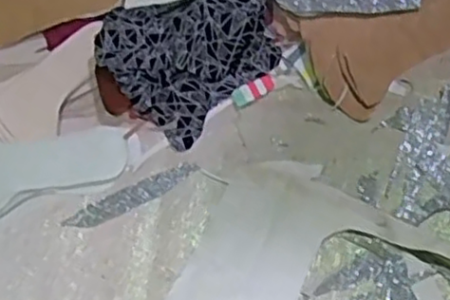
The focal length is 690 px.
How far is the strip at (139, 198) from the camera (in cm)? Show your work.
Edge pixels: (66, 226), (199, 167)
Actual size ≈ 14.1 cm
Apparent size = √((199 − 66)² + (226 − 167)²) = 145 px
Depth = focal length × actual size ÷ apparent size = 690 × 14.1 ÷ 145 = 67.1 cm
